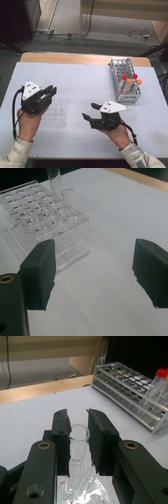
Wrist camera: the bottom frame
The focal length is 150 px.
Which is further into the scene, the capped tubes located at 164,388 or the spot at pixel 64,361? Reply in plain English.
The spot at pixel 64,361 is further away.
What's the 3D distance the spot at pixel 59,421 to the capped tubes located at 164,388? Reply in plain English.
The distance is about 0.346 meters.
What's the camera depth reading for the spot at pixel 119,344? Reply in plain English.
Close to 1.422 meters.
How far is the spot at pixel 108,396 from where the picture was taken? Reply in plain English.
It's roughly 0.468 meters from the lens.
